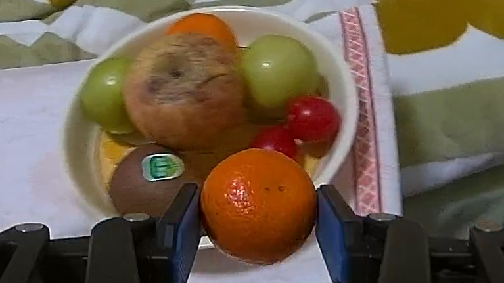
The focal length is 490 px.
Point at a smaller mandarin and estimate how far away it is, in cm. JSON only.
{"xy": [259, 205], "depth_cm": 12.7}
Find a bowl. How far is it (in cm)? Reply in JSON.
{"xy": [341, 83], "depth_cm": 31.6}
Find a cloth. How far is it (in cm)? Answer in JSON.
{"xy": [32, 109], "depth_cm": 38.2}
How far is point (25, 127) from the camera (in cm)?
37.0
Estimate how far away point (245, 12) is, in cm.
37.8
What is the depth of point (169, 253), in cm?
9.9
